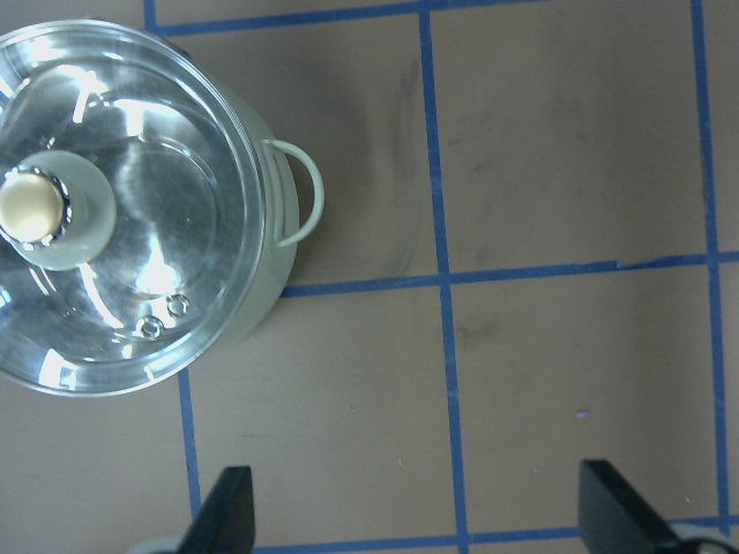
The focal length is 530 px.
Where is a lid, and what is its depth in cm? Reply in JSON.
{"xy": [132, 193], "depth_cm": 37.1}
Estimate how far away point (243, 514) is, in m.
0.13
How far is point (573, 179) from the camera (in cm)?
46.7
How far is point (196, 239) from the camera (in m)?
0.37
